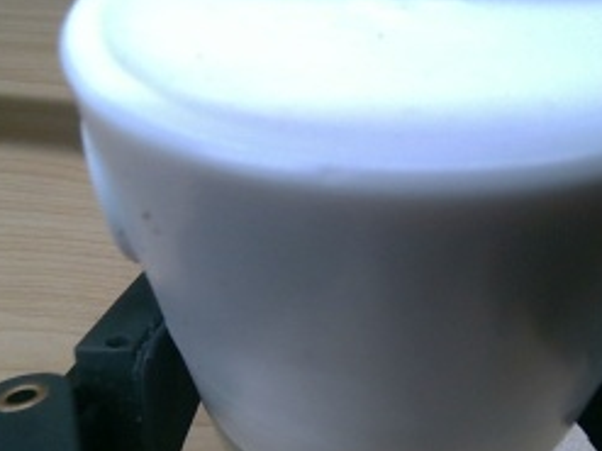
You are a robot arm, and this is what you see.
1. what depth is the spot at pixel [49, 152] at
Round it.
26 cm
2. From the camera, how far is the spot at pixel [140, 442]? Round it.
7 cm
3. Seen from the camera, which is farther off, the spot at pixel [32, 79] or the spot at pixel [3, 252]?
the spot at pixel [32, 79]
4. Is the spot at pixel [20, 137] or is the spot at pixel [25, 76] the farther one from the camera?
the spot at pixel [25, 76]
